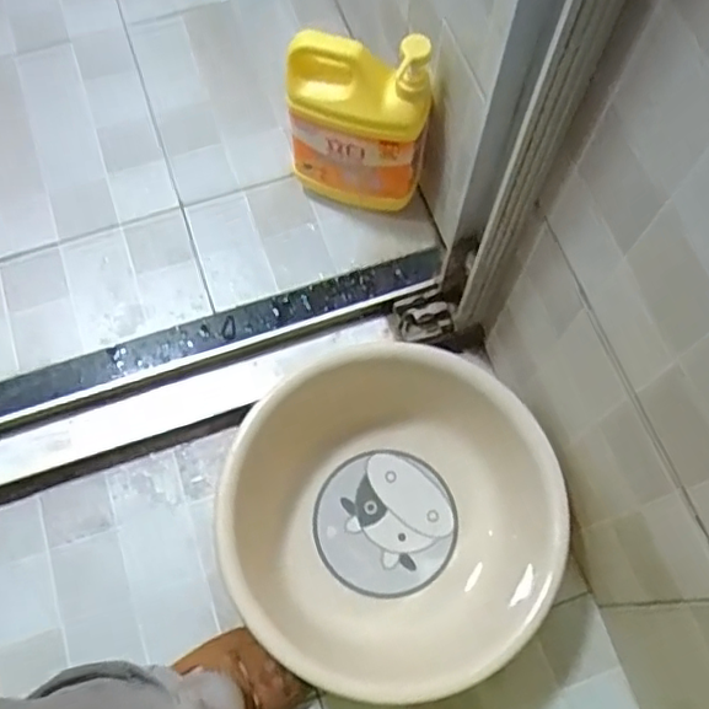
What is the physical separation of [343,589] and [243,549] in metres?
0.110

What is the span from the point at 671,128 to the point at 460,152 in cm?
38.4

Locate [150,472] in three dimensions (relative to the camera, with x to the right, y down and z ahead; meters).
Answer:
(-0.223, 0.129, 0.787)

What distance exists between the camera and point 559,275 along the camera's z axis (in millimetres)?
589

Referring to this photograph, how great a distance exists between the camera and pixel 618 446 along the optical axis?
574 millimetres

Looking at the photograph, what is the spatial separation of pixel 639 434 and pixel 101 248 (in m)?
0.631

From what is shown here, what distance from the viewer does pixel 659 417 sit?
19.65 inches

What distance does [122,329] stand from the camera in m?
0.837

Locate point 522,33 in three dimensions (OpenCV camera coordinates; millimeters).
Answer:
(111, -211, 471)

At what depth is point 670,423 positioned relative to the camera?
1.599 feet

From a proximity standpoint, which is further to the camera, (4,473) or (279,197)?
(279,197)

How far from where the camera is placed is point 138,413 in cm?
77.9

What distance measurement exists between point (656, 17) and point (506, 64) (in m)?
0.127

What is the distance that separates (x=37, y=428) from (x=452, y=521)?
17.88 inches

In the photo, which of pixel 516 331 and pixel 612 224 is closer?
pixel 612 224

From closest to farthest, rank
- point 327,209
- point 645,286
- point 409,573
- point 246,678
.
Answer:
point 645,286 < point 246,678 < point 409,573 < point 327,209

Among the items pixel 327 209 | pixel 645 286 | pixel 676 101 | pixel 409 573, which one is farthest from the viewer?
pixel 327 209

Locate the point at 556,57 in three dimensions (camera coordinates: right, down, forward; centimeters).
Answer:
(12.0, -17.7, 42.5)

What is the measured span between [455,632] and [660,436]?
299mm

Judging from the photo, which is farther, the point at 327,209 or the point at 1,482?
the point at 327,209

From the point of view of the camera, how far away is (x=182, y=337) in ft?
2.679

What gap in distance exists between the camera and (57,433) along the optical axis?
773 millimetres

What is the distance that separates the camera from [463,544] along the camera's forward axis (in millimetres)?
741
